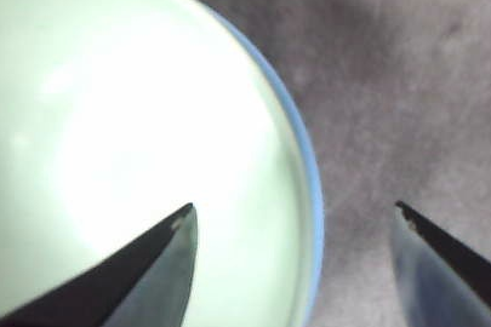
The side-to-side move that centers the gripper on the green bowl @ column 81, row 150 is eight centimetres left.
